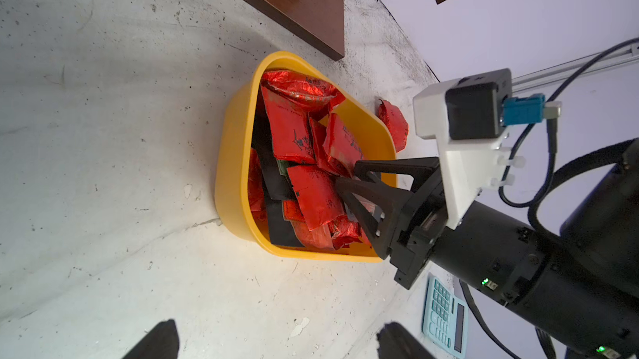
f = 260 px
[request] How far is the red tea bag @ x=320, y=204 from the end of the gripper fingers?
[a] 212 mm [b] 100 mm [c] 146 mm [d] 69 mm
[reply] [c] 146 mm
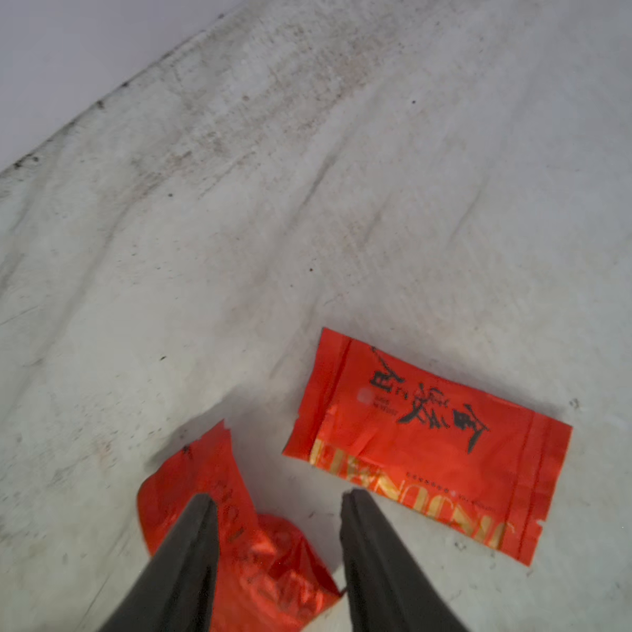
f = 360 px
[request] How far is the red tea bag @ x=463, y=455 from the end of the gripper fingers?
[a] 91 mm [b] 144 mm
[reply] [a] 91 mm
